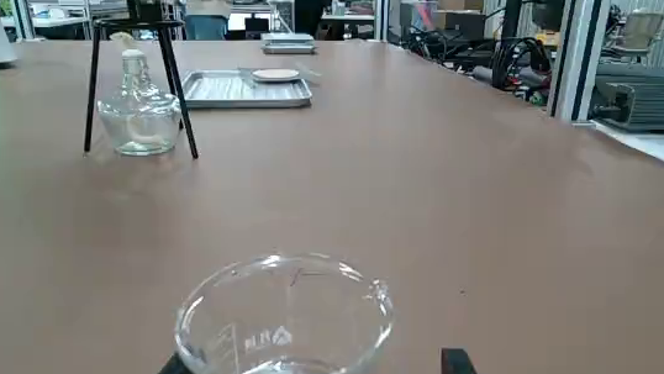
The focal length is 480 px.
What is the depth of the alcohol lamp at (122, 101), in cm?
46.5
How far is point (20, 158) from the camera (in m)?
0.455
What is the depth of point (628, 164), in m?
0.493
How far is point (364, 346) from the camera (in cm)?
16.0
